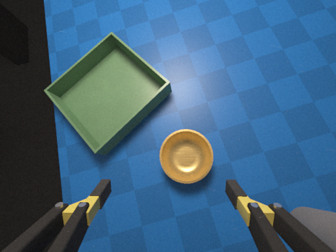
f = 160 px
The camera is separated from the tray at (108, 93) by 12.3 inches.
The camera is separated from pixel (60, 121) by 12.4 inches.
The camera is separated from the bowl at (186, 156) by 10.5 inches.
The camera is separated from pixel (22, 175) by 43.4 inches.
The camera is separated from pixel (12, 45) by 48.2 inches.
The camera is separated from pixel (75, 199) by 10.8 inches.
